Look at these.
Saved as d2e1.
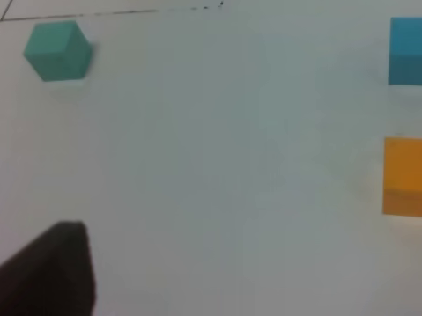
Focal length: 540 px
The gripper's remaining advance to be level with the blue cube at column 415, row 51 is 30 cm.
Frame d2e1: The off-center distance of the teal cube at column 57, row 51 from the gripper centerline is 17 cm left.
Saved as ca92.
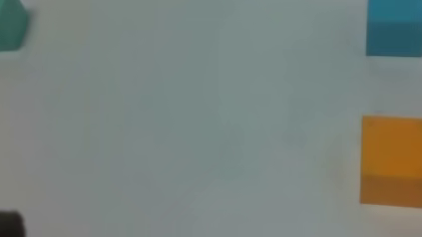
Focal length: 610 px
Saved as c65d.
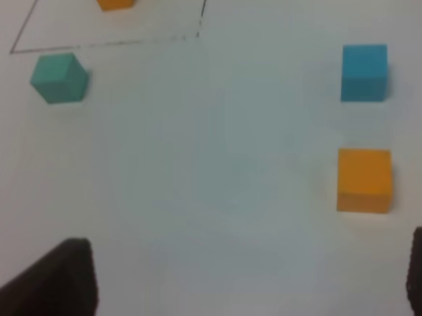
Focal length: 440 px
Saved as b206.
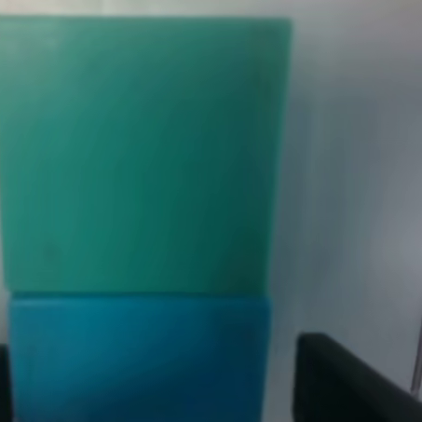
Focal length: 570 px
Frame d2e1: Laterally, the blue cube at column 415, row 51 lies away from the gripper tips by 13 cm right.
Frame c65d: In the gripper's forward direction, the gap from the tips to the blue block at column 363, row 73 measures 29 cm.
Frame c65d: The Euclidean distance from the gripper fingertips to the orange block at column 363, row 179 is 24 cm.
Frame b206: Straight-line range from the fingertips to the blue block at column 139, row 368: 3 cm.
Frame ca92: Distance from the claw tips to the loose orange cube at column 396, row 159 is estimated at 25 cm.
